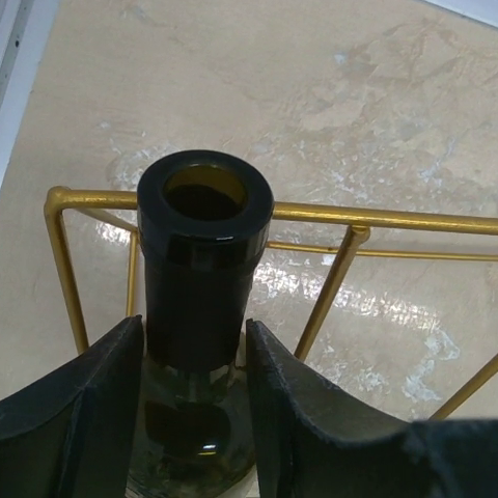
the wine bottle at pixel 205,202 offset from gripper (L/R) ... 0.2 inches right
